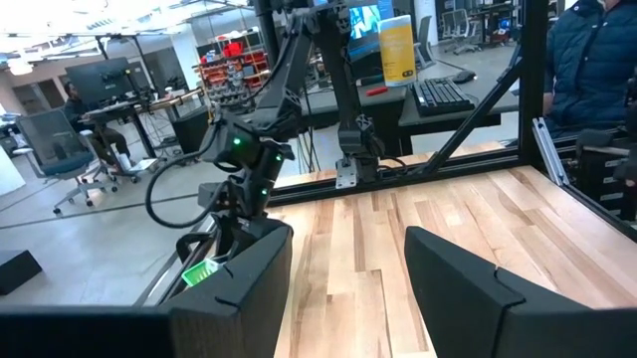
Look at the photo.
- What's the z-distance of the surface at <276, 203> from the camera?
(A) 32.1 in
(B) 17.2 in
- A
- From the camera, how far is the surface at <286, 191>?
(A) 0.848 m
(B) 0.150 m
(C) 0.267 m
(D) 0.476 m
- A
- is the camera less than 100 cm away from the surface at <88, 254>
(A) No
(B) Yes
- A
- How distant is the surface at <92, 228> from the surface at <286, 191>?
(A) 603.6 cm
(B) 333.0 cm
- B
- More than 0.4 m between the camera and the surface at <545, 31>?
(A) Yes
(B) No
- A
